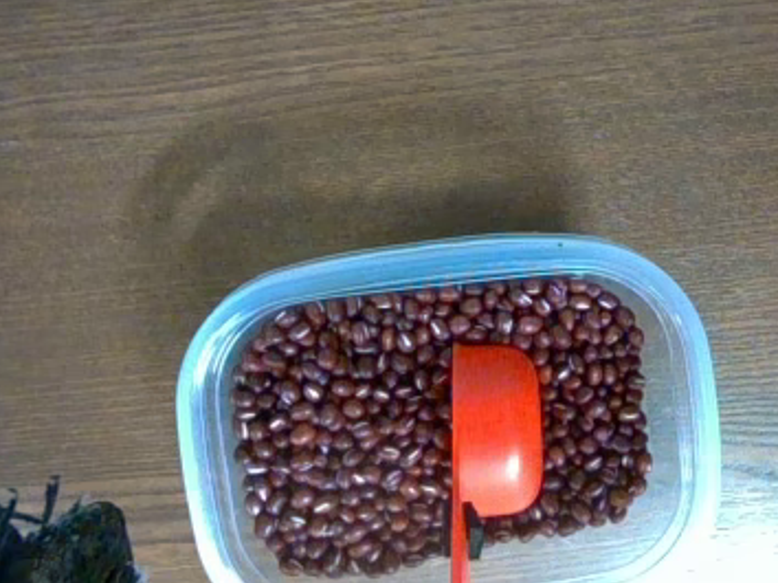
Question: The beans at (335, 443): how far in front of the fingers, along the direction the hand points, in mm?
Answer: 112 mm

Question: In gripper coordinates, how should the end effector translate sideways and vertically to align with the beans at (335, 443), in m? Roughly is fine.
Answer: 0.05 m to the left, then 0.07 m down

